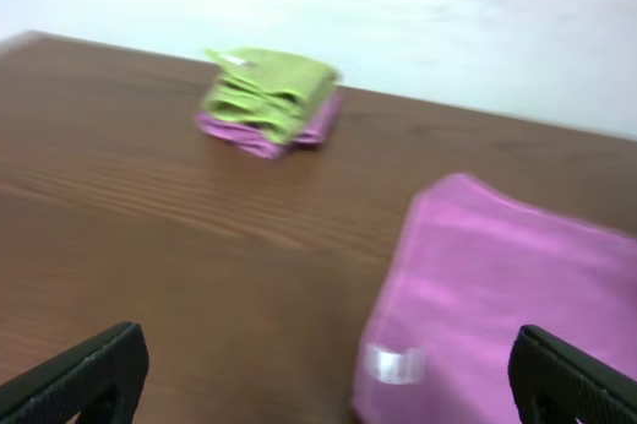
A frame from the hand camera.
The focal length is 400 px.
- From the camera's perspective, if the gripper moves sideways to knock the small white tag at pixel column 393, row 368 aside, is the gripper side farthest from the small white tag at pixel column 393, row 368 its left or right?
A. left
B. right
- A
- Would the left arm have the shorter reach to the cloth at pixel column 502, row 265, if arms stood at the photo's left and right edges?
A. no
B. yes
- A
